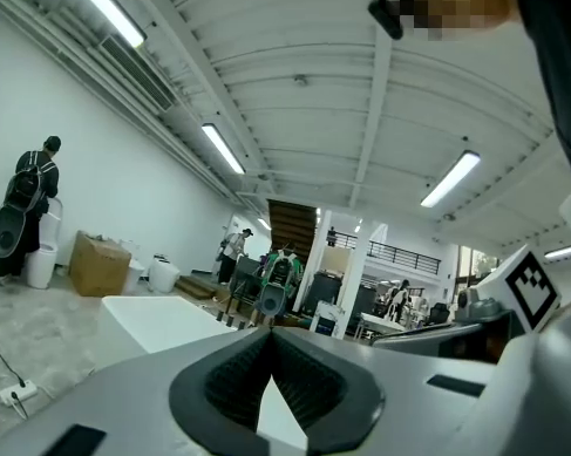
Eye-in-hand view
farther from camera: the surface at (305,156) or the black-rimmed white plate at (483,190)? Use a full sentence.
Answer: I can't answer that: there isn't a black-rimmed white plate in the photo.
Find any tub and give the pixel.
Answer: (163,320)
